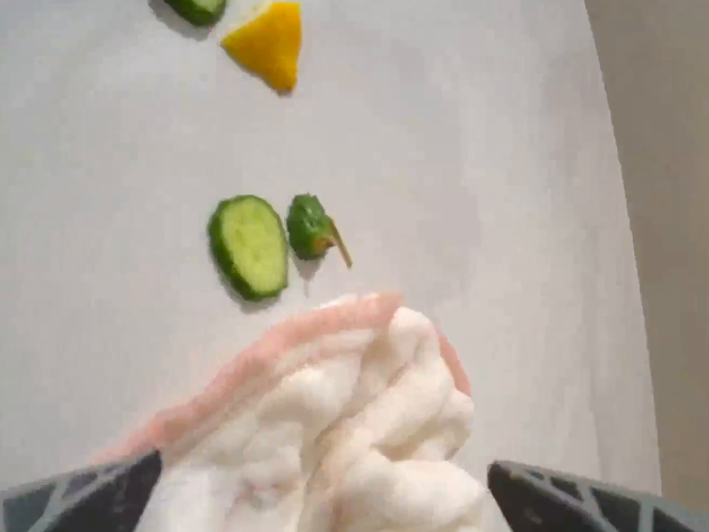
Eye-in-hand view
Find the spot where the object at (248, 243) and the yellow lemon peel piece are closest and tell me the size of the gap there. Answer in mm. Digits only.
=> 43
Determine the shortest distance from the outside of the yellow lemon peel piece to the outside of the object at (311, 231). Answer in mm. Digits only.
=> 36
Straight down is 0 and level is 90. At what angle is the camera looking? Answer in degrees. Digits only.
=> 54
